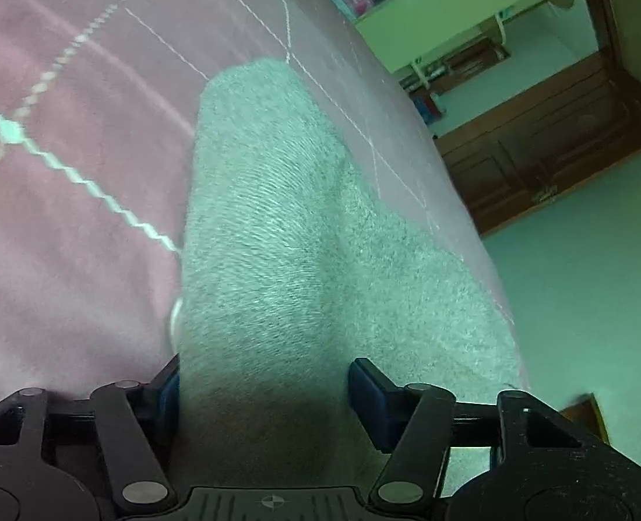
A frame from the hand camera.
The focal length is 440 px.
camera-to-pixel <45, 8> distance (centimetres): 13.4
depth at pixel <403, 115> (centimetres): 89.0
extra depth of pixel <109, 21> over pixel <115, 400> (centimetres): 8.7
